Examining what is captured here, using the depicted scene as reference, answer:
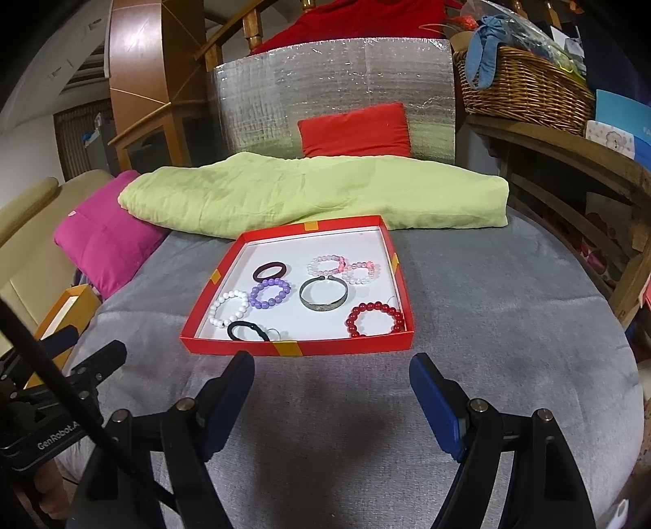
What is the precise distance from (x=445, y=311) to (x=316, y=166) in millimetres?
531

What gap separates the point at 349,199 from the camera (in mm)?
455

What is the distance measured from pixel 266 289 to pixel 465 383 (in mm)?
277

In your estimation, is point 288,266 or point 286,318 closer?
point 286,318

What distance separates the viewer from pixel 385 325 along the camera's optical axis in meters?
0.273

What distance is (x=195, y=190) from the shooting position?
462mm

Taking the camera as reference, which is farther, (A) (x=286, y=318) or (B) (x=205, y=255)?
(B) (x=205, y=255)

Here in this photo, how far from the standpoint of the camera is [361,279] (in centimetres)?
33.7

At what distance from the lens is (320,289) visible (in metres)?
0.331

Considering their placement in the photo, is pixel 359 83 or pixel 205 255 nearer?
pixel 205 255

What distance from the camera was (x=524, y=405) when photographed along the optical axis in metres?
0.168

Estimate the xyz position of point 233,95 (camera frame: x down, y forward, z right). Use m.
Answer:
(-0.807, 0.768, -0.409)

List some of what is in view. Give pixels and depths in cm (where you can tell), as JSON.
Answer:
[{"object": "green folded cloth", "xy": [317, 193], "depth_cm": 45.4}, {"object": "wicker basket", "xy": [525, 88]}, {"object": "orange box", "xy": [67, 311]}, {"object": "red cushion", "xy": [356, 130], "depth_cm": 77.9}, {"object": "silver bangle", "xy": [324, 296]}, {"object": "red tray", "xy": [301, 348], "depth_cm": 24.5}]

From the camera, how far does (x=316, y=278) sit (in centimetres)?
34.2

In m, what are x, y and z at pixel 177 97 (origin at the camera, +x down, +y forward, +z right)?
(-0.750, 0.635, -0.607)

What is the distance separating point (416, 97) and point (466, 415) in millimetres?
1031

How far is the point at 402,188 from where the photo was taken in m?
0.440

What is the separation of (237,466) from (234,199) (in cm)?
45.8
